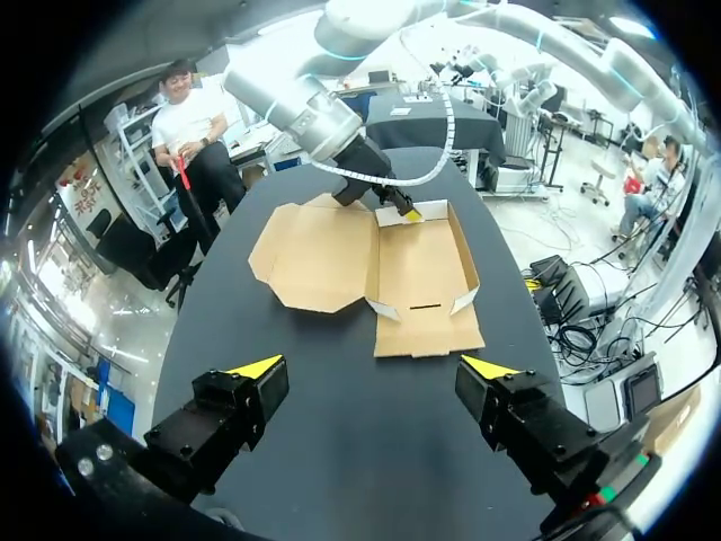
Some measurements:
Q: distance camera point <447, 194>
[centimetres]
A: About 50.9 cm.
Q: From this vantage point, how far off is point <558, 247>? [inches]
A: About 50.1 in.
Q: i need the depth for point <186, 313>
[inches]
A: About 16.1 in.
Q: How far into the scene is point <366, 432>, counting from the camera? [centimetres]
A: About 24.3 cm.
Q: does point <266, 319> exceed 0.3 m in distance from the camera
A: Yes.
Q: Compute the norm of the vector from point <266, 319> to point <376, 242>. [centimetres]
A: About 23.1 cm.
